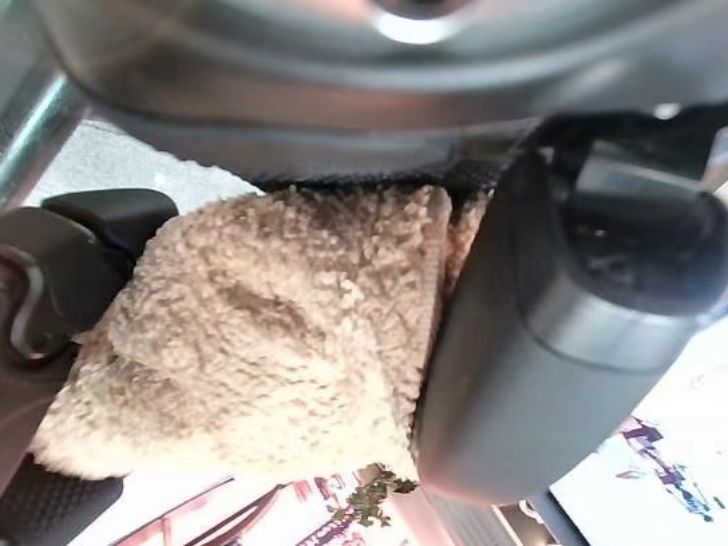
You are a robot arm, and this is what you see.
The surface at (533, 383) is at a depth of 0.059 m.
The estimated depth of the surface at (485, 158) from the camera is 0.067 m.
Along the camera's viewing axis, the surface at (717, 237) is 0.047 m out.
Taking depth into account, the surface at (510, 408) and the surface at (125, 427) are 0.086 m apart.
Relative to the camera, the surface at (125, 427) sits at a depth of 0.095 m.
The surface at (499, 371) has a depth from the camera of 0.063 m.
